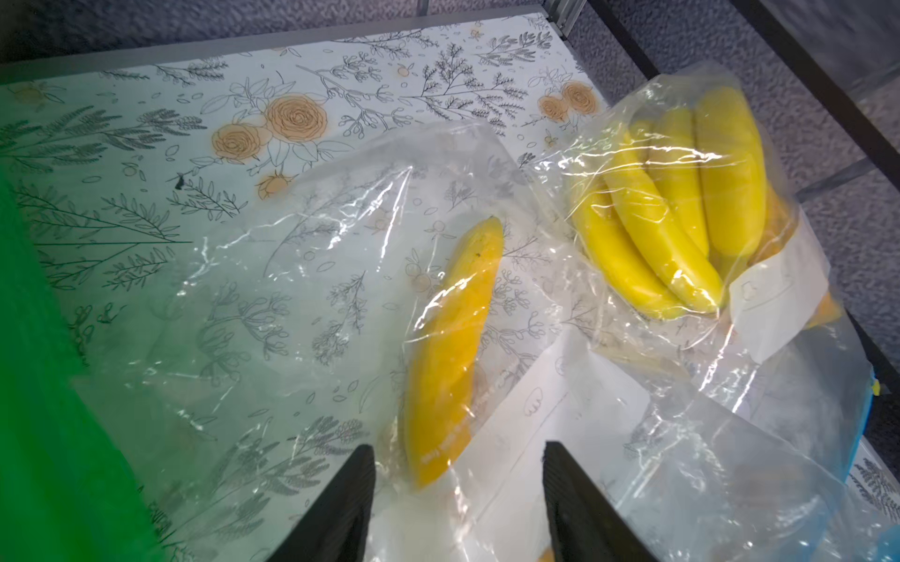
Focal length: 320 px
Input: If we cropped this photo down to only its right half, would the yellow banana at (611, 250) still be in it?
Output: Yes.
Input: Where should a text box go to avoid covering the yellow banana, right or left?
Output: Left.
